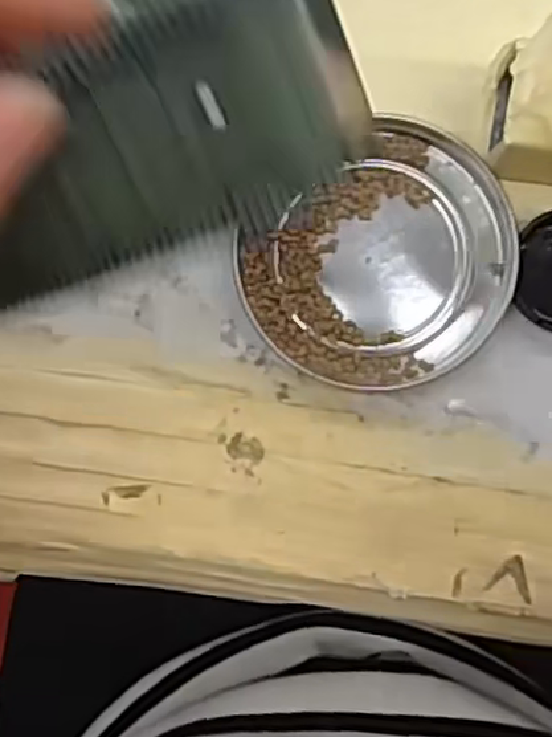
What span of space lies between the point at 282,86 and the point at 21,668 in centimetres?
42.2

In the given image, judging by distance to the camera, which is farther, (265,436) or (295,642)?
(295,642)

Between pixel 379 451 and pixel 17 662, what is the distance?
0.314 meters

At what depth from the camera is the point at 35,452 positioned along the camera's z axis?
26.0 centimetres

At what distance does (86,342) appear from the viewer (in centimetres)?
26.4

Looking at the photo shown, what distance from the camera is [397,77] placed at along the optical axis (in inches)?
10.27

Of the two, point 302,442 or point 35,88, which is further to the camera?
point 302,442

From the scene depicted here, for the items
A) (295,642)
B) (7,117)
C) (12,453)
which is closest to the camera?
(7,117)

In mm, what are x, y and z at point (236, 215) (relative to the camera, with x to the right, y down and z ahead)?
(-7, -28, 157)

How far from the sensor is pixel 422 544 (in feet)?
0.850

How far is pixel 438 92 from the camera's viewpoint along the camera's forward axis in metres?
0.261

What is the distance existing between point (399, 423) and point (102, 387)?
89 millimetres

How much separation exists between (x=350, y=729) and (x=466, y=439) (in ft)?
0.469

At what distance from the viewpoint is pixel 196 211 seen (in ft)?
0.513

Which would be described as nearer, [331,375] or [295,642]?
[331,375]

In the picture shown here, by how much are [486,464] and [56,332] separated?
134 mm

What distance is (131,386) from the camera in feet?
0.864

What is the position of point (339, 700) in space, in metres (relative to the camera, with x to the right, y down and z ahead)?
(0.023, 0.128, 0.354)

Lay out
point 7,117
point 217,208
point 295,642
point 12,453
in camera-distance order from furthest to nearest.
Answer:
1. point 295,642
2. point 12,453
3. point 217,208
4. point 7,117

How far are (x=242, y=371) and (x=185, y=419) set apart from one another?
2.2 cm

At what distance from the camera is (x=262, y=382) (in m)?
0.263

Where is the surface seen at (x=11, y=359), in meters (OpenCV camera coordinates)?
(-0.081, -0.003, 0.258)

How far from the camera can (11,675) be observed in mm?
484
